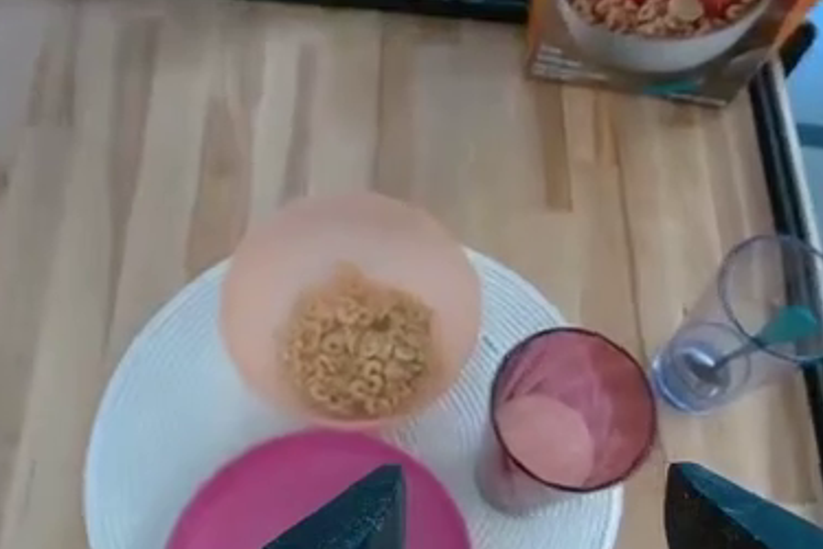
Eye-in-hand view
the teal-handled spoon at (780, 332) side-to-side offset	Right: 0.176 m.
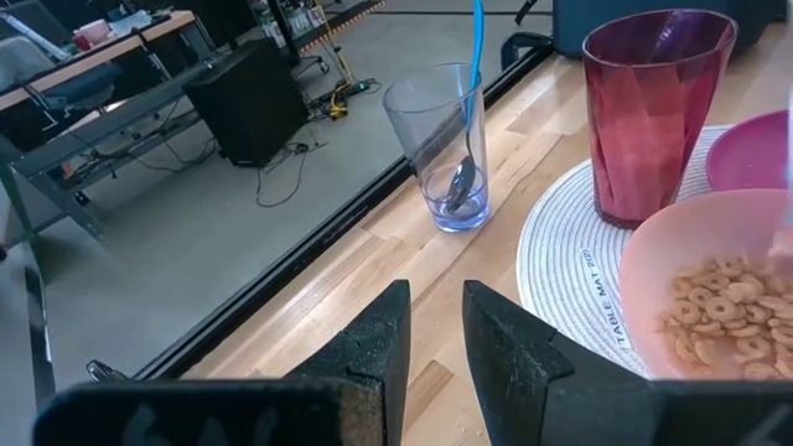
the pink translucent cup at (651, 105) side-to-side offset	Right: 0.159 m.
